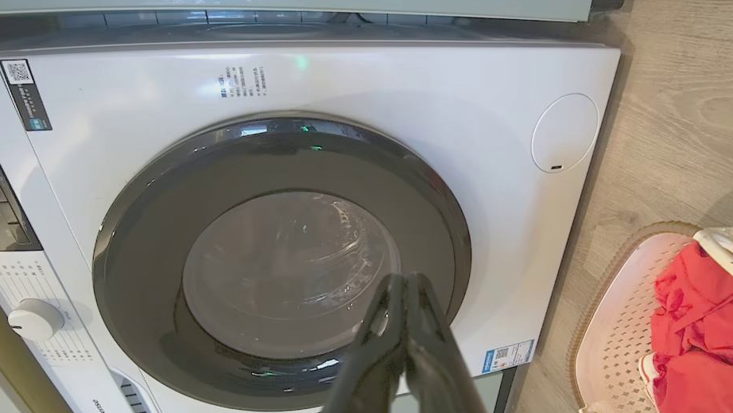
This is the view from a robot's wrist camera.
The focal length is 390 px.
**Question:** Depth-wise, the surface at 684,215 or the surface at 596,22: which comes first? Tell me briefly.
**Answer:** I'd say the surface at 684,215.

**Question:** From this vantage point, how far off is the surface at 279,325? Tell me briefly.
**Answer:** Estimated at 61.0 cm.

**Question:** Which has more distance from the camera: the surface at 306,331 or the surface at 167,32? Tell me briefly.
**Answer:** The surface at 306,331 is deeper.

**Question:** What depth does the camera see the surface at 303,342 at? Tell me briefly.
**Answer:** Roughly 63.0 cm.

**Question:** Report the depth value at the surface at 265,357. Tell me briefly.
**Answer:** 61.7 cm, roughly.

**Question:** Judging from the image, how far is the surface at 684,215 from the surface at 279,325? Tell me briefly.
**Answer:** Around 58.2 cm.

